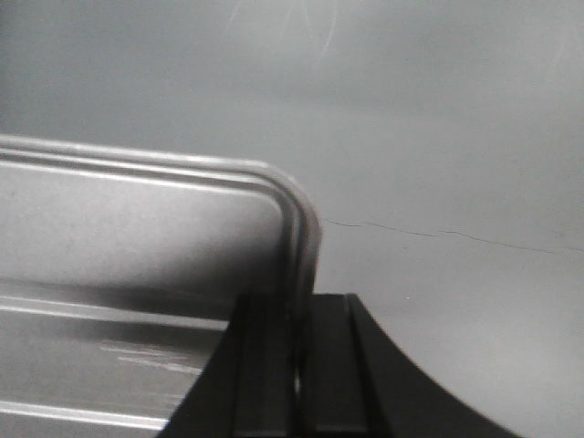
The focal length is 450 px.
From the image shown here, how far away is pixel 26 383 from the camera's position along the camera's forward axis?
0.461 feet

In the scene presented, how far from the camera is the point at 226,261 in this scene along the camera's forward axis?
0.120 m

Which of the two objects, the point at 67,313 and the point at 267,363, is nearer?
the point at 267,363

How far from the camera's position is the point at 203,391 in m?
0.077

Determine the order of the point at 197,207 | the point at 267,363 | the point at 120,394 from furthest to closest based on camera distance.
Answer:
the point at 120,394
the point at 197,207
the point at 267,363

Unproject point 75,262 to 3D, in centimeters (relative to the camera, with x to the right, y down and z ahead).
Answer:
(-5.9, 1.6, 12.4)

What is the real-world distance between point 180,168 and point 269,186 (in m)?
0.023

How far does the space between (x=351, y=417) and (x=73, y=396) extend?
10.7cm

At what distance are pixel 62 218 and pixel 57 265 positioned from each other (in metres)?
0.014

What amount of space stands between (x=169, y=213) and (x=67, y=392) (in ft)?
0.241

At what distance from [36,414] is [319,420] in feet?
0.384

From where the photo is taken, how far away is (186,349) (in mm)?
133

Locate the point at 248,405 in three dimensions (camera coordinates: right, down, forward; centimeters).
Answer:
(-0.7, 3.3, 7.5)

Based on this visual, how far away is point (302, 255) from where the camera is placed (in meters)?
0.115

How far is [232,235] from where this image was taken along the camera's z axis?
11.7cm

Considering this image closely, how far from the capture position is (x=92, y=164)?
115mm

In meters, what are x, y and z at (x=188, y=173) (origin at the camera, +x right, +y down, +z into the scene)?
(-0.026, -0.008, 0.114)

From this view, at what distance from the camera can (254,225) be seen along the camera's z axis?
0.384ft

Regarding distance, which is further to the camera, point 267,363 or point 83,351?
point 83,351

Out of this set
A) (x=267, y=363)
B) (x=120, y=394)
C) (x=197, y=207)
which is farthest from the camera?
(x=120, y=394)

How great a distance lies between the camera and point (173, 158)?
116mm

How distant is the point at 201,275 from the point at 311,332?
0.128 feet
